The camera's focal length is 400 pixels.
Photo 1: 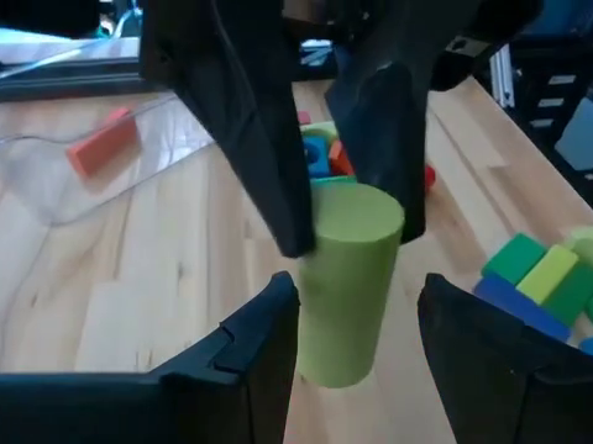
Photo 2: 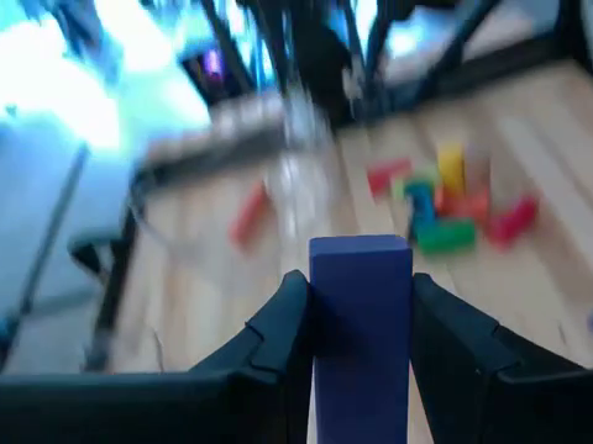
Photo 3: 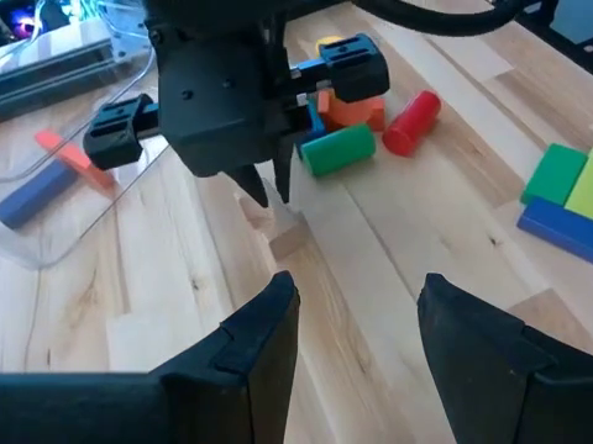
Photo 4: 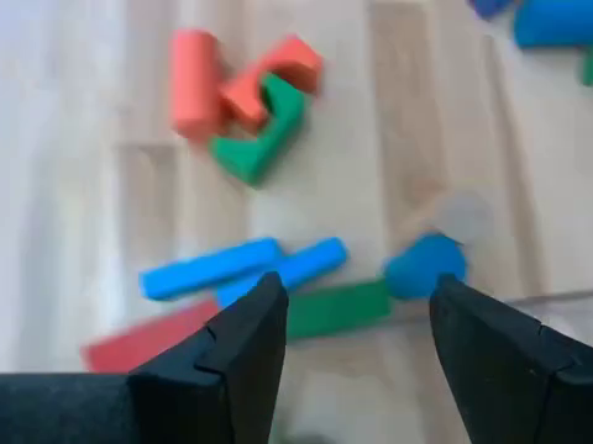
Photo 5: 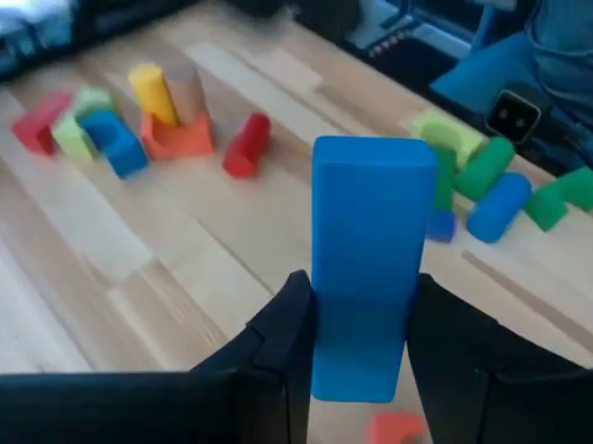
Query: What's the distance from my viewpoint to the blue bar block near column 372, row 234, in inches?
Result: Approximately 3.3 inches
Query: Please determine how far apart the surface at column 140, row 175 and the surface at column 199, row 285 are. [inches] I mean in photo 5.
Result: Approximately 5.2 inches
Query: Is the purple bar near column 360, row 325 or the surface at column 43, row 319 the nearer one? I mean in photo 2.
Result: The purple bar near column 360, row 325
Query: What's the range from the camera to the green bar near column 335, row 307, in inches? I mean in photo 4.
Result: Approximately 9.0 inches
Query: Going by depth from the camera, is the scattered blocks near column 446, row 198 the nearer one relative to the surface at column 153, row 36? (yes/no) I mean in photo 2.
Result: Yes
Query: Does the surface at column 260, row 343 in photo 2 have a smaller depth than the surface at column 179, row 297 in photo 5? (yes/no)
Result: Yes
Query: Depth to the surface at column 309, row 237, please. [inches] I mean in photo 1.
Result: Approximately 3.9 inches
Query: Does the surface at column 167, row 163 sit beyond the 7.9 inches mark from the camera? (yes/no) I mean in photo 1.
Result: Yes
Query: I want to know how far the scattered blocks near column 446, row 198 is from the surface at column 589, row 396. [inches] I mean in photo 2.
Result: Approximately 18.4 inches
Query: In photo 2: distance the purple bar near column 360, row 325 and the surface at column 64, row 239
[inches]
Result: Approximately 95.8 inches
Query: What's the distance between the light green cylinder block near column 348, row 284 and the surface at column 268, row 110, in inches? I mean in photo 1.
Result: Approximately 1.9 inches
